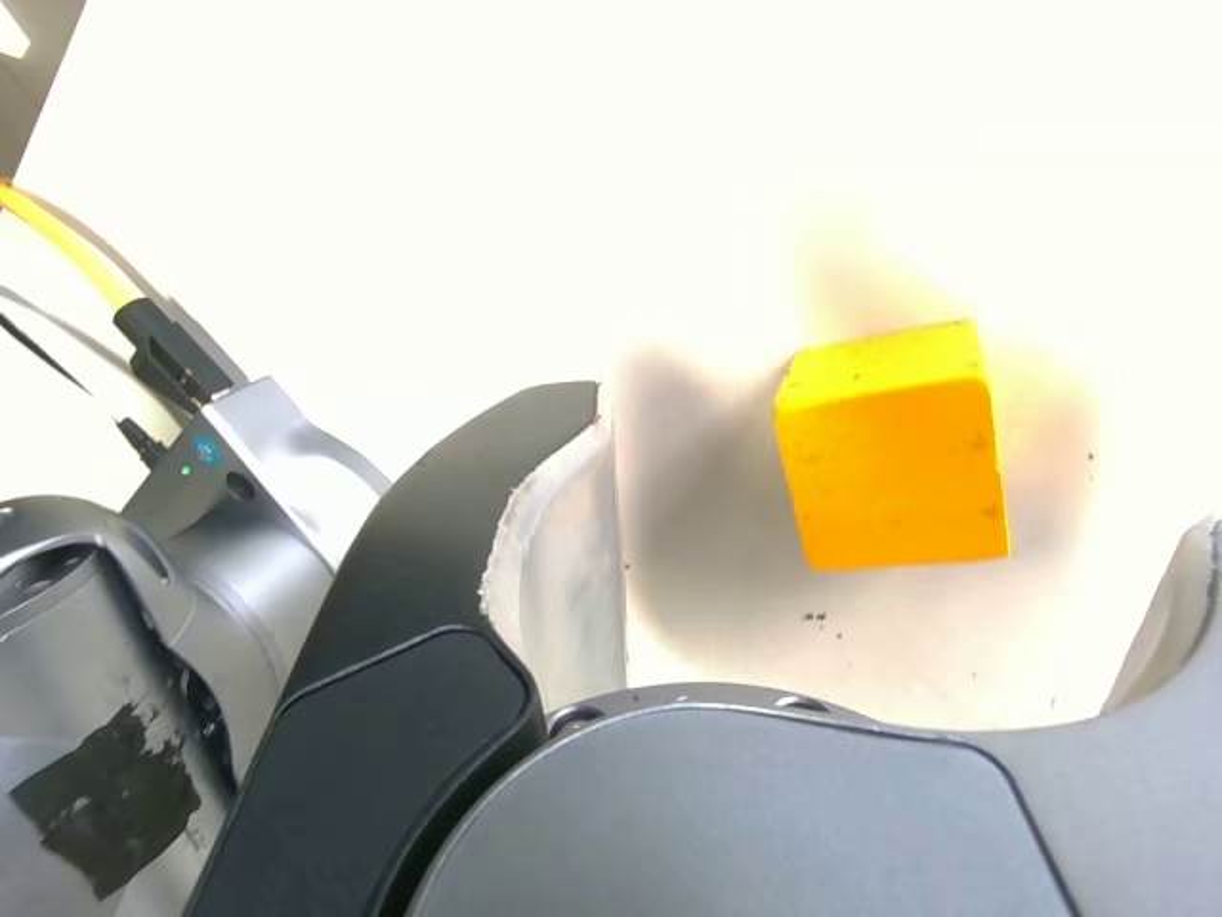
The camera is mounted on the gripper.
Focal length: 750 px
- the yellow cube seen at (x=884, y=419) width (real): 3.9 cm
